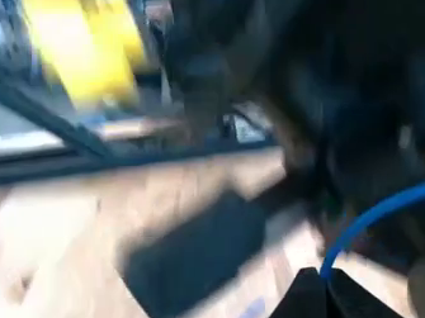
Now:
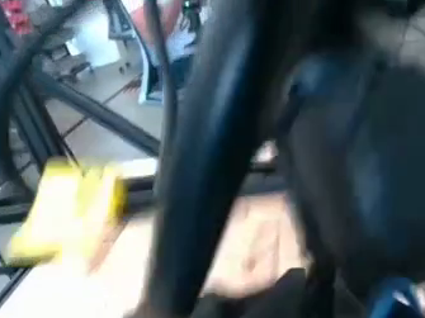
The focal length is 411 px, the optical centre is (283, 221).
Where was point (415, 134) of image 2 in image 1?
moved
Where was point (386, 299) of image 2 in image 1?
on the gripper
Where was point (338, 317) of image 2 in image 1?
on the gripper
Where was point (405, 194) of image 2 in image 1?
moved
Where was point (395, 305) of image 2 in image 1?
on the gripper
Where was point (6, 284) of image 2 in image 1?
out of view
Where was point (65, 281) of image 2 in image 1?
out of view
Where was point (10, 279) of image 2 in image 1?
out of view
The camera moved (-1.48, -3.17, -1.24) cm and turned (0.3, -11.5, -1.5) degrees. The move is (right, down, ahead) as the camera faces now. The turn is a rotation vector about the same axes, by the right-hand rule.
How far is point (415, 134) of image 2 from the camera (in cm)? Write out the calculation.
In image 1: it moved, so can't triangulate
Depth: about 7.7 cm
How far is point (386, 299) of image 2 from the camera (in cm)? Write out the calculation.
In image 1: it moves with the camera, so can't triangulate
Depth: about 8.3 cm
